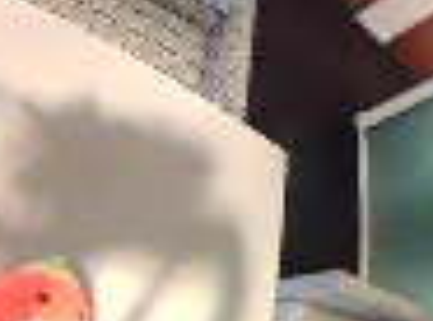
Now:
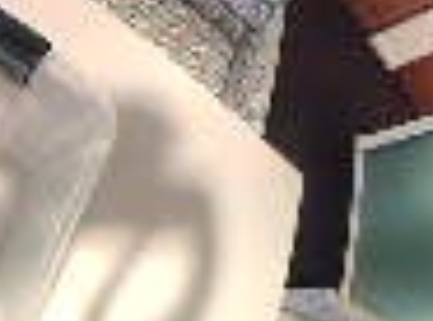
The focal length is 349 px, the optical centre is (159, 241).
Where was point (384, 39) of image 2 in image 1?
[371, 13]
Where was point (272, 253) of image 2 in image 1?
[267, 246]
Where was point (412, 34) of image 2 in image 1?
[399, 4]
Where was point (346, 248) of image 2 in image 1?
[359, 229]
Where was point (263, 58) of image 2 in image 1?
[237, 46]
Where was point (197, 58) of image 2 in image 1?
[171, 53]
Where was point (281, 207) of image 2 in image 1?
[265, 188]
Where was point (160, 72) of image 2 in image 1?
[111, 64]
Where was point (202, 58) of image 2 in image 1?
[176, 53]
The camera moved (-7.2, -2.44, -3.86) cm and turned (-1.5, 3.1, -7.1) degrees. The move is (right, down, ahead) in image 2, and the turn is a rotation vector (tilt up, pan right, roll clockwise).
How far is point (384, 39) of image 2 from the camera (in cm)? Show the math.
Match in image 1: (371, 13)
Lens distortion: too large to triangulate
Depth ≈ 343.4 cm
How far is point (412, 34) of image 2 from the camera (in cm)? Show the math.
Match in image 1: (399, 4)
Lens distortion: too large to triangulate
Depth ≈ 318.5 cm
